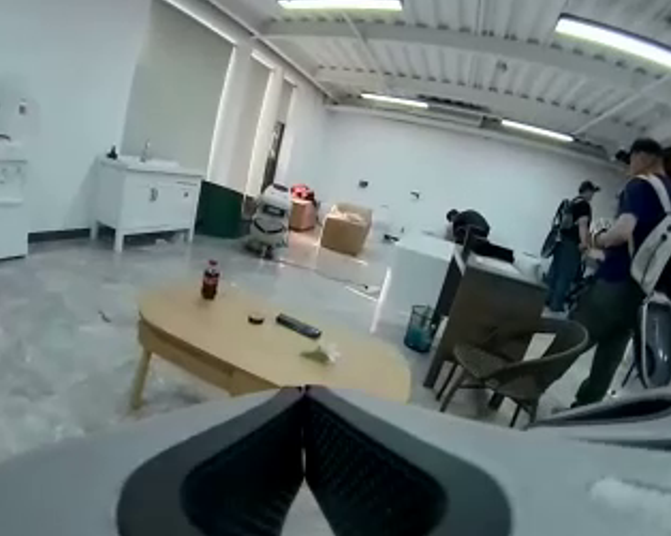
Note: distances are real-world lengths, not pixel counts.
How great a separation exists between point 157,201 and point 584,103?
222.53 inches

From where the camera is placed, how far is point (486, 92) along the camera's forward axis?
4.375m

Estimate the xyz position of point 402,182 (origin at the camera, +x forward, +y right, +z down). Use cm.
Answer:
(524.7, 114.0, -141.6)

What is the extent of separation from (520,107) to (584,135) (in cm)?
122.0

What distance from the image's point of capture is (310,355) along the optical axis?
3.408ft

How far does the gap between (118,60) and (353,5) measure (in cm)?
218.7

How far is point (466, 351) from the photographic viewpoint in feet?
4.892

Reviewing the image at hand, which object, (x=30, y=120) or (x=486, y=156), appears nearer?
(x=30, y=120)

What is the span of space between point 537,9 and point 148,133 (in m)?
4.012

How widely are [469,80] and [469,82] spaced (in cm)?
8.7

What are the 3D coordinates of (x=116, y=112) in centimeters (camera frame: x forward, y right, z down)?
(239.5, -203.1, -142.4)

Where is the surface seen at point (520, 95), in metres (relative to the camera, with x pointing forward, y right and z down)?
(4.206, 2.885, -2.561)

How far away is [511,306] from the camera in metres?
1.616

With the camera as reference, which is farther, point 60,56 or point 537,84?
point 537,84

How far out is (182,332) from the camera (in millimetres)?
969

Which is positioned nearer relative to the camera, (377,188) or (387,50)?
(387,50)

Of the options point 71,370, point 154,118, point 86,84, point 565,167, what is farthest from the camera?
point 565,167

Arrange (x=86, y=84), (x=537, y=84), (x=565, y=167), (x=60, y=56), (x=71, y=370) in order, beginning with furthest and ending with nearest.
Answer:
(x=565, y=167)
(x=537, y=84)
(x=86, y=84)
(x=60, y=56)
(x=71, y=370)

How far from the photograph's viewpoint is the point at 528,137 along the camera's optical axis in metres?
4.665

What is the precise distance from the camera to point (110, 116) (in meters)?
2.349

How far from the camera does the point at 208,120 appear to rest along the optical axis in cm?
374.2

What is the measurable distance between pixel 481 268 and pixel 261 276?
195.2cm

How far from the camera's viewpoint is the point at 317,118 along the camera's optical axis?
5240mm
